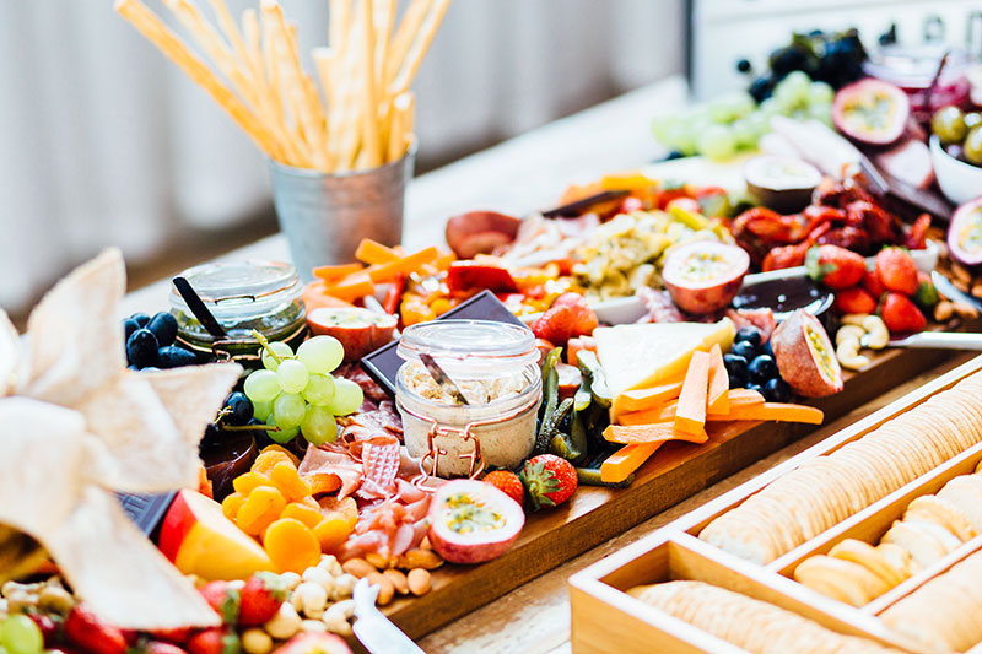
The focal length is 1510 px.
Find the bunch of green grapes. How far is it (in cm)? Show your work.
Pixel: (743, 118)
Edges: (659, 141), (834, 91)
Span in the image = √((834 − 659)² + (141 − 91)²) = 182 px
Physical span ≈ 17.1 cm
Distance = focal length × physical span / span in the image = 1510 × 17.1 / 182 = 141.9 cm
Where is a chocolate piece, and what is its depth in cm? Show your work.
Pixel: (462, 312)
Edges: (368, 373), (500, 301)
Span in the image = √((500 − 368)² + (373 − 301)²) = 150 px
Physical span ≈ 9.6 cm
Distance = focal length × physical span / span in the image = 1510 × 9.6 / 150 = 96.6 cm
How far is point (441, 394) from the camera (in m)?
0.89
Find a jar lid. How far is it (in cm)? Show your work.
Pixel: (470, 346)
Edges: (399, 341), (538, 351)
Span in the image = √((538 − 399)² + (351 − 341)²) = 139 px
Physical span ≈ 8.1 cm
Distance = focal length × physical span / span in the image = 1510 × 8.1 / 139 = 88.0 cm
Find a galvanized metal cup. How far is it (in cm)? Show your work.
Pixel: (339, 210)
Edges: (280, 226), (404, 193)
Span in the image = √((404 − 280)² + (226 − 193)²) = 128 px
Physical span ≈ 9.9 cm
Distance = focal length × physical span / span in the image = 1510 × 9.9 / 128 = 116.8 cm
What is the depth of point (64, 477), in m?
0.69
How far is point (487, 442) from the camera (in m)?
0.88
